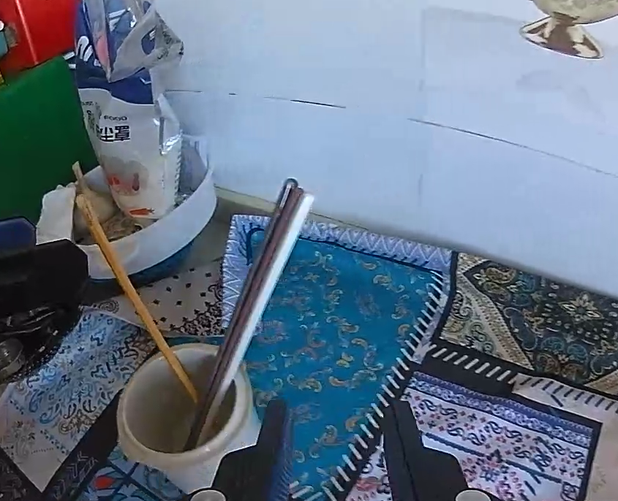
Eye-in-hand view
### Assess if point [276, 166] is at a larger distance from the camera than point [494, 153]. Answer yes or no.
Yes.

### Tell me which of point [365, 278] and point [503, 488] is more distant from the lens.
Point [365, 278].

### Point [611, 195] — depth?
274mm.

